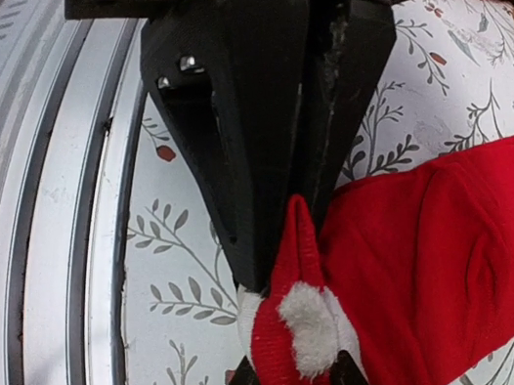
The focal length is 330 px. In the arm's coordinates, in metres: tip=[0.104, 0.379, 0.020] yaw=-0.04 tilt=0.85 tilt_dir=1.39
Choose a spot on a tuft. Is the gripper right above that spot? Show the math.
Tuft: pixel (308, 328)
Where the gripper would land: (296, 364)
Offset right in the image ≈ 0.000 m
Offset up in the image ≈ 0.012 m
Image right, in the arm's axes = (cos(yaw), sin(yaw)) = (cos(-0.04), sin(-0.04)) = (0.999, -0.040)
Image up, in the arm's axes = (-sin(yaw), cos(yaw)) = (0.040, 0.999)
Move = offset right × image right + offset up × image up = 0.000 × (0.999, -0.040) + 0.012 × (0.040, 0.999) = (0.000, 0.012) m
Target = tip + move = (0.104, 0.379) + (0.000, 0.012) = (0.104, 0.391) m
Length of the move = √(0.000² + 0.012²) = 0.012 m
Lined up (within 0.02 m)? 0.012 < 0.02, so yes
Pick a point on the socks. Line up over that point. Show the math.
Socks: pixel (467, 255)
Where the gripper would land: (296, 364)
Offset right in the image ≈ 0.069 m
Offset up in the image ≈ 0.034 m
Image right, in the arm's axes = (cos(yaw), sin(yaw)) = (cos(-0.04), sin(-0.04)) = (0.999, -0.040)
Image up, in the arm's axes = (-sin(yaw), cos(yaw)) = (0.040, 0.999)
Move = offset right × image right + offset up × image up = 0.069 × (0.999, -0.040) + 0.034 × (0.040, 0.999) = (0.070, 0.031) m
Target = tip + move = (0.104, 0.379) + (0.070, 0.031) = (0.174, 0.410) m
Length of the move = √(0.070² + 0.031²) = 0.077 m
Already lined up (within 0.02 m)? 0.077 ≥ 0.02, so no
